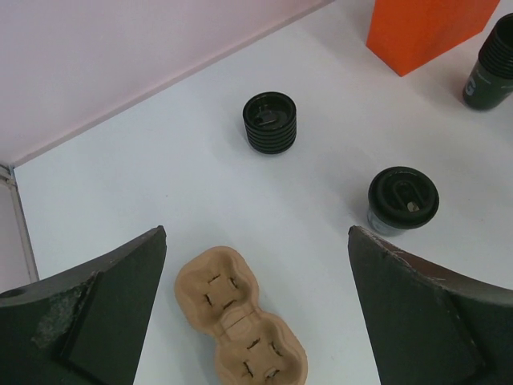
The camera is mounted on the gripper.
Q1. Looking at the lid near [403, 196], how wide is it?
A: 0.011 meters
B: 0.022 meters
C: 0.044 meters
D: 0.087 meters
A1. D

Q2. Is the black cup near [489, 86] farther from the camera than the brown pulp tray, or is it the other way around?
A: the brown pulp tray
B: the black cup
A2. B

